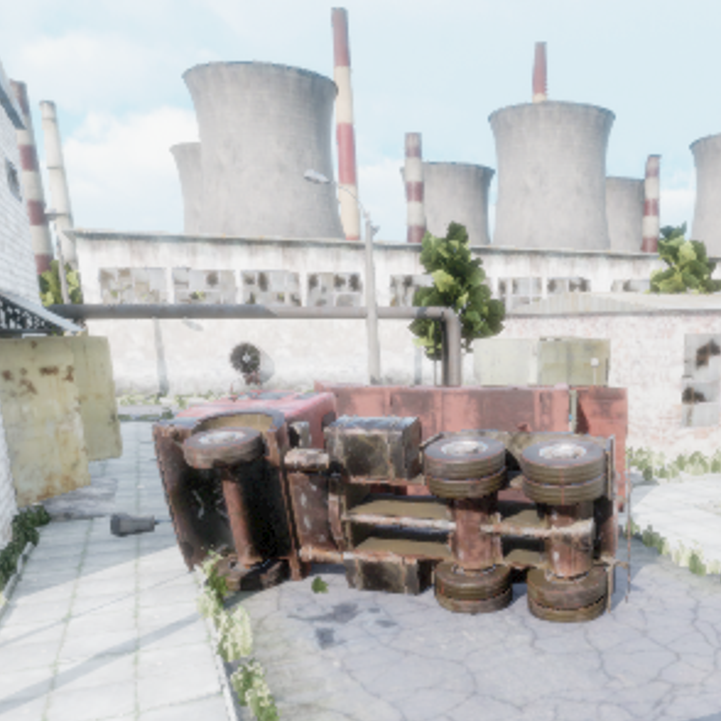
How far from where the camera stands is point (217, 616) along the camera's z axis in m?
12.1

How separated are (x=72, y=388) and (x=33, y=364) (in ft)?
4.90

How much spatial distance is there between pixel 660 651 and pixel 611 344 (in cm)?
1916

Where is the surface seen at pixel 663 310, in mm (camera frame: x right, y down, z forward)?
(9809, -1644, 24938)

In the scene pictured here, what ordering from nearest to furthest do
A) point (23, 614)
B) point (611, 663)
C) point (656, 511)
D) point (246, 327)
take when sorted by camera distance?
point (611, 663) → point (23, 614) → point (656, 511) → point (246, 327)

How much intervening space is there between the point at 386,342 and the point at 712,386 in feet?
80.9

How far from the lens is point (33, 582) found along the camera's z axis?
1531cm

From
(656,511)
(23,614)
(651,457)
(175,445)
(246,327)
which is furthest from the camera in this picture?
(246,327)

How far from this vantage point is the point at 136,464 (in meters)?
28.4

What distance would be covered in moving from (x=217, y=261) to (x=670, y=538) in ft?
141

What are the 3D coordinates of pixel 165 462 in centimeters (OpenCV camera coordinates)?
(-340, 195, 1501)

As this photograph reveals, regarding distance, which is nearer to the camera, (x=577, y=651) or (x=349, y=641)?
(x=577, y=651)

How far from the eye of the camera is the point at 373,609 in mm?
12615

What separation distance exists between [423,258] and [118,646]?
31520mm

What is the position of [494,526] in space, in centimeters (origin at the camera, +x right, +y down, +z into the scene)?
(213, 264, 1218)

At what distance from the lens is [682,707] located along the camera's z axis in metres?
8.37

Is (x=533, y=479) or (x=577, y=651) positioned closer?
(x=577, y=651)

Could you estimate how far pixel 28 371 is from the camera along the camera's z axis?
20.9 m

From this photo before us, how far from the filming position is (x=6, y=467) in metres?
19.4

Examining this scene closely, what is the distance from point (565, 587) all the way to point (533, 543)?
155 centimetres

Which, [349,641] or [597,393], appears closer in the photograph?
[349,641]

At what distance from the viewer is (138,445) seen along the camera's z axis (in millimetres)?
33253

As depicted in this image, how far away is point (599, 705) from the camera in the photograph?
28.3ft
